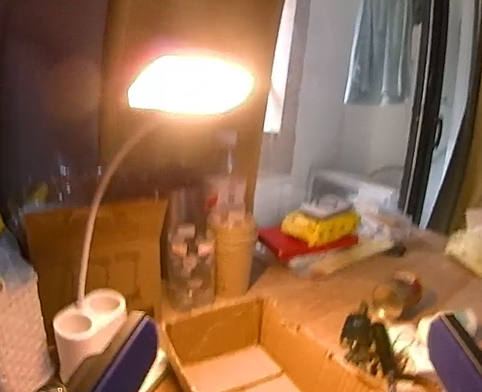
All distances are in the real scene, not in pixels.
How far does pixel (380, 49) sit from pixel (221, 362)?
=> Pixel (380, 49) lies at a distance from pixel (221, 362) of about 79.7 inches.
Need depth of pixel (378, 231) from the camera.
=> The depth of pixel (378, 231) is 29.2 inches.
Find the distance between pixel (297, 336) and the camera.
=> In camera coordinates, pixel (297, 336) has a depth of 13.5 inches.
